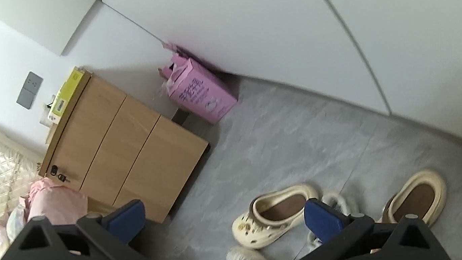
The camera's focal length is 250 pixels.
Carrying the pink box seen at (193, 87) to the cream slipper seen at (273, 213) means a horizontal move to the right in the frame.
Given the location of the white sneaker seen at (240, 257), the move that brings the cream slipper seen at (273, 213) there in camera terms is 8.2 cm left, 13.2 cm down and 2.1 cm forward.
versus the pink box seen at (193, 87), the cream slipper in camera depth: closer
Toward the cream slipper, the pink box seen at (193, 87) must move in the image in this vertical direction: down.
